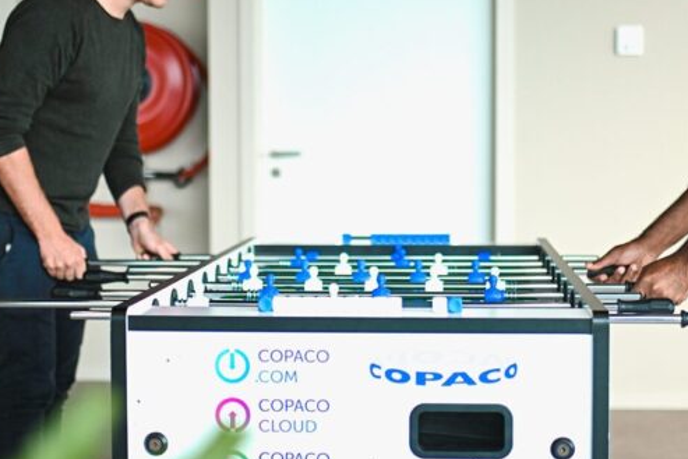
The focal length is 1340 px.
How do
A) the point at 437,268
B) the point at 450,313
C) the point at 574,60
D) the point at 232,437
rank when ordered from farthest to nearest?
the point at 574,60 → the point at 437,268 → the point at 450,313 → the point at 232,437

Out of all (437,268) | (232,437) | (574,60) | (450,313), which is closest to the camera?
(232,437)

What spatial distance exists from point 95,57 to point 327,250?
0.77 metres

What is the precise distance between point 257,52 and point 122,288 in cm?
270

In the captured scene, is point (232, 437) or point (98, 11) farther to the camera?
point (98, 11)

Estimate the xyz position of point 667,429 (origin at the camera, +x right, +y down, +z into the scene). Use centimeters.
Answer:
(118, 73, 487)

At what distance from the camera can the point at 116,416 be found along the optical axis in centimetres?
212

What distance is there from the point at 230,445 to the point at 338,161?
487 centimetres

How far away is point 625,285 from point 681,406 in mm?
2866

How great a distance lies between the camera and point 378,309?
2.11 meters

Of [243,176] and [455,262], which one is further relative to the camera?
[243,176]

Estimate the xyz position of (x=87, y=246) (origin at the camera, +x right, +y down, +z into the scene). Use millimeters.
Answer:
(-611, 40, 3194)

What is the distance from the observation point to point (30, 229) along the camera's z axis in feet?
9.54

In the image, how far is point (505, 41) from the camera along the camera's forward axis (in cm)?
519

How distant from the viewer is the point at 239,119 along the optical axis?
17.3 ft

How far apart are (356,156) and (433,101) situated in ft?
1.24

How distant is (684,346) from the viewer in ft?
17.2

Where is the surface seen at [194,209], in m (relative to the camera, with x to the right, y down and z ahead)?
(-0.62, -0.08, 5.56)

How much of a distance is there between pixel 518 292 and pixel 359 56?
9.73 ft

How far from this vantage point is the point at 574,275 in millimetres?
2608

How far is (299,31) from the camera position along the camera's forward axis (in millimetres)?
5350

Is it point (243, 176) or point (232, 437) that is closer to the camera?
point (232, 437)

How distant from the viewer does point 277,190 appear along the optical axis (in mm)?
5404
